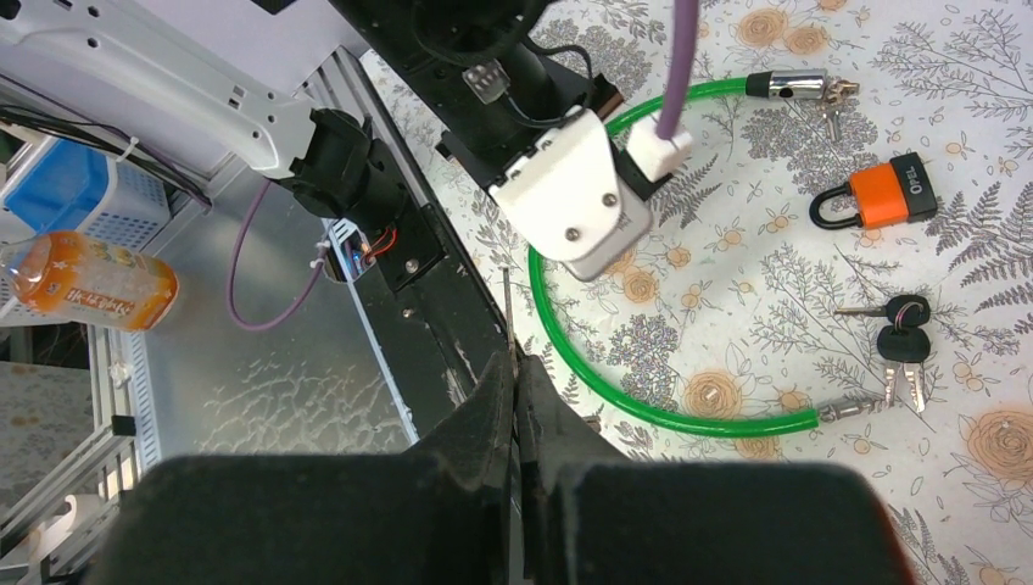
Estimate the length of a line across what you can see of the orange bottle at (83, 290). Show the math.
Physical span ~ 10.2 cm
Opposite edges: (75, 319), (97, 241)
Apparent span = sqrt((97 - 75)**2 + (319 - 241)**2) = 81 px
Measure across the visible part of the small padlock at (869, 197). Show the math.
Physical span ~ 4.3 cm
Opposite edges: (861, 171), (879, 227)
Apparent span = sqrt((879 - 861)**2 + (227 - 171)**2) = 59 px
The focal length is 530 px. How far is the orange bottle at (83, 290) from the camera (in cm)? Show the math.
Distance from the camera = focal length * physical span / apparent span = 530 * 10.2 / 81 = 66.7 cm
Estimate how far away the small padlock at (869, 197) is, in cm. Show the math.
Distance from the camera = focal length * physical span / apparent span = 530 * 4.3 / 59 = 38.6 cm
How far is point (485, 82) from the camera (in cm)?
23.3
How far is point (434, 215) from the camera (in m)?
0.56
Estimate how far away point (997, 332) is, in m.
0.33
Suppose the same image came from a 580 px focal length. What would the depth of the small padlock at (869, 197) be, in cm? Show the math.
Distance from the camera = focal length * physical span / apparent span = 580 * 4.3 / 59 = 42.3 cm
